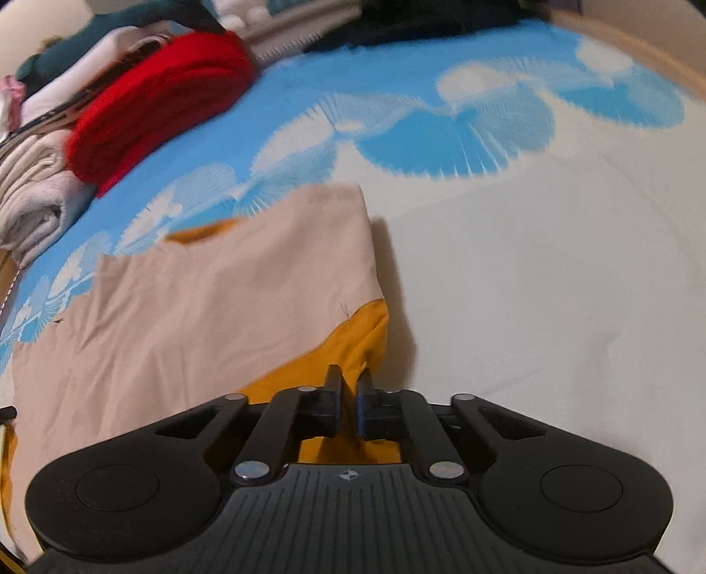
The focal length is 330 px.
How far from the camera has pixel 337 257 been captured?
0.645 feet

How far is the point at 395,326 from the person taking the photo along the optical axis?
217mm

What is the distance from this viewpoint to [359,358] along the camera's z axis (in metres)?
0.148

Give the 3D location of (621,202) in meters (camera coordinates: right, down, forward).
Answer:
(0.230, -0.080, 0.203)

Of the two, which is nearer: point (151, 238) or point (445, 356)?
point (445, 356)

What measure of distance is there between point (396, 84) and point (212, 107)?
1.594ft

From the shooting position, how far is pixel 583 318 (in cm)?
17.2

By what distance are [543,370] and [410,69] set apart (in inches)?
21.57

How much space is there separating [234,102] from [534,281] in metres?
0.791

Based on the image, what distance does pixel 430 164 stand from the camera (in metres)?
0.302

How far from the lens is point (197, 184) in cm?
47.3

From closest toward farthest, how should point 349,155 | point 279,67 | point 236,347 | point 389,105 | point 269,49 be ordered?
point 236,347, point 349,155, point 389,105, point 279,67, point 269,49

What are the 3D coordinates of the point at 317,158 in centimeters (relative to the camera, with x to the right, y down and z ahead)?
(-4.1, -16.9, 37.9)

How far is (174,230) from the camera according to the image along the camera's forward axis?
414 millimetres

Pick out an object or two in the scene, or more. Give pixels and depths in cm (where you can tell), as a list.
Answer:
- bedspread [530,265]: 20.6 cm
- beige-and-mustard garment [211,300]

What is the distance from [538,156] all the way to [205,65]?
2.433ft

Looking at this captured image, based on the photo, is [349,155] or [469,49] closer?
[349,155]

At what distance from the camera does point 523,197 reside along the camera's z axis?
0.241 metres
